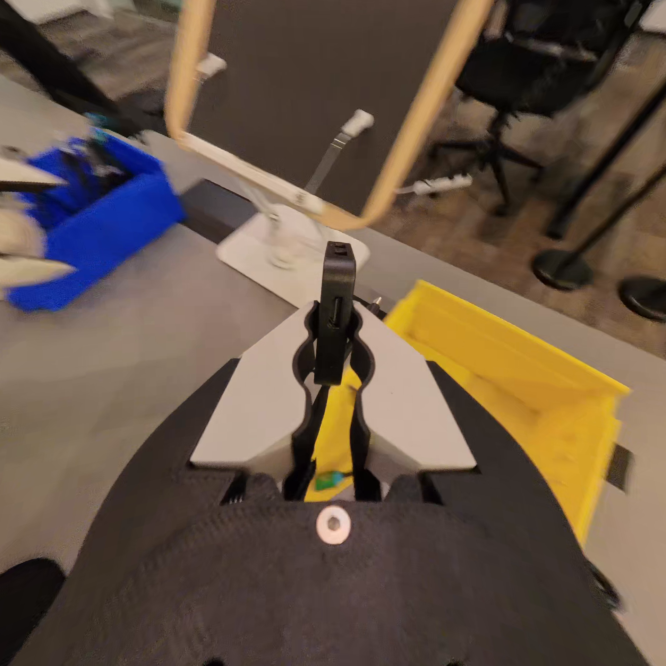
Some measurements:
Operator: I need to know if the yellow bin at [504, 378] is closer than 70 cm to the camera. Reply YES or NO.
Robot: YES
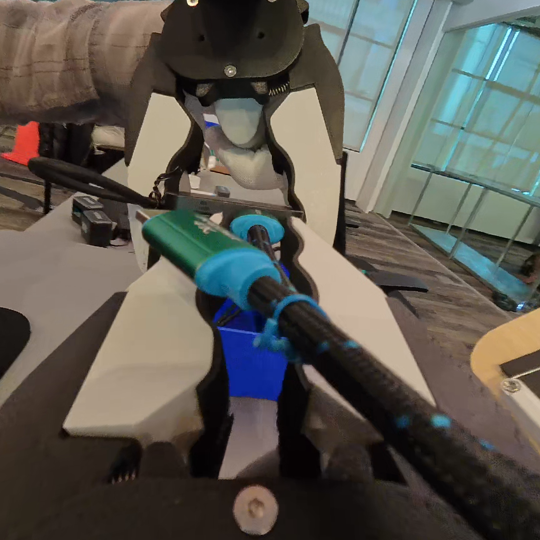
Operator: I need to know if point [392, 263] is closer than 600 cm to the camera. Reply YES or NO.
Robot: YES
